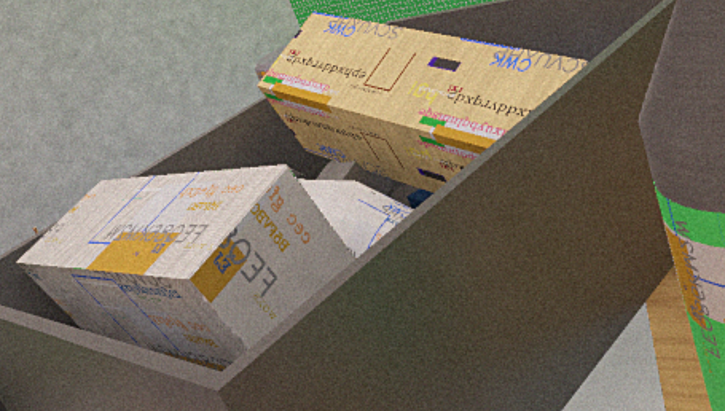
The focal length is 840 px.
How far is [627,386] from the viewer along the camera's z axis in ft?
1.19

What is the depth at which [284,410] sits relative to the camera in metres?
0.26

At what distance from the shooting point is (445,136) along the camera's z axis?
0.41 m

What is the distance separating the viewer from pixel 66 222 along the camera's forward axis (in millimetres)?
438

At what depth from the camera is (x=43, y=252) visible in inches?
16.51

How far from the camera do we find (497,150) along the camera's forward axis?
12.89 inches

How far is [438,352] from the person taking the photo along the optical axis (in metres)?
0.31

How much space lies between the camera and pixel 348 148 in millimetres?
496

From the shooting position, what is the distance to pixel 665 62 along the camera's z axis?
239 mm
